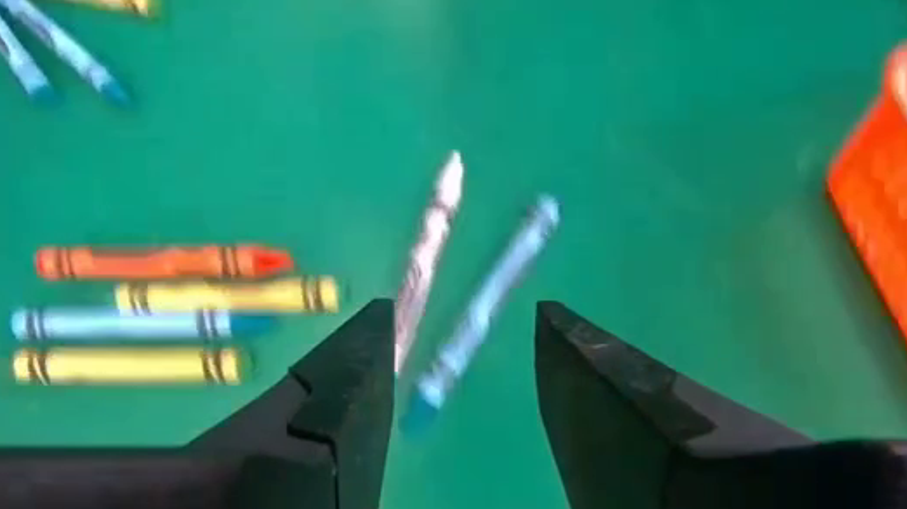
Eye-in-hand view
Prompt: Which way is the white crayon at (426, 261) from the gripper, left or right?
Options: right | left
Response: left

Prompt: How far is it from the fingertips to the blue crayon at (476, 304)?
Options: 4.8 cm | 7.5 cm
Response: 7.5 cm

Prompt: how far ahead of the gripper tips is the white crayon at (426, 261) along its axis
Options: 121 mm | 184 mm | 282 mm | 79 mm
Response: 79 mm

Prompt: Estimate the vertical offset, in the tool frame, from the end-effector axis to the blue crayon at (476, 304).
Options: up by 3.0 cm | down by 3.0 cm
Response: down by 3.0 cm

